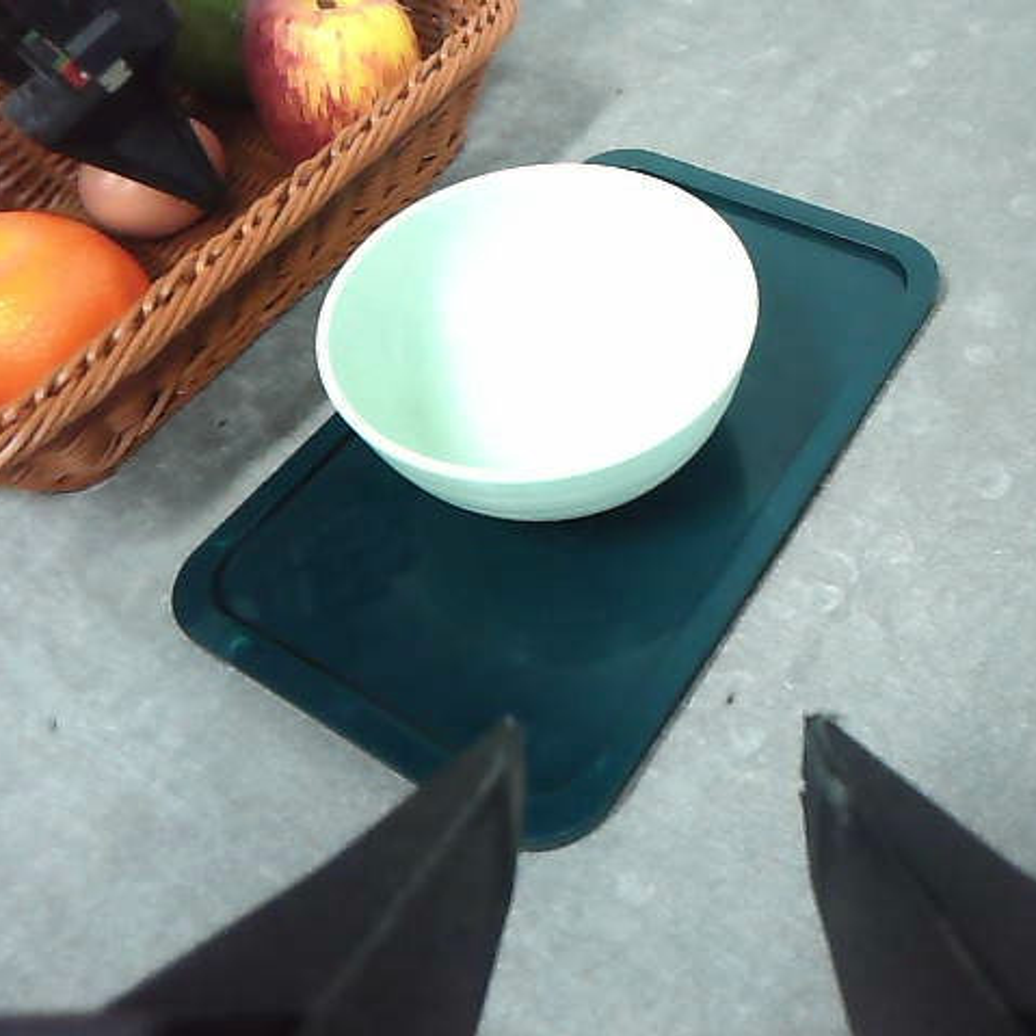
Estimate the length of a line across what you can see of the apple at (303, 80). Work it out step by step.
Physical span ~ 5.9 cm
Opposite edges: (247, 80), (405, 80)
Span in the image = 405 - 247 = 158 px
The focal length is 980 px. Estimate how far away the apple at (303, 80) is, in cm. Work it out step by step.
Distance from the camera = focal length * physical span / span in the image = 980 * 5.9 / 158 = 36.6 cm
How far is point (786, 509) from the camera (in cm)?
31.7
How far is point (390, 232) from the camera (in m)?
0.32
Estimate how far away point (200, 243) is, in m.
0.40
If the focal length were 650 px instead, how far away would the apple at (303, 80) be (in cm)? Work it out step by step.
Distance from the camera = focal length * physical span / span in the image = 650 * 5.9 / 158 = 24.3 cm
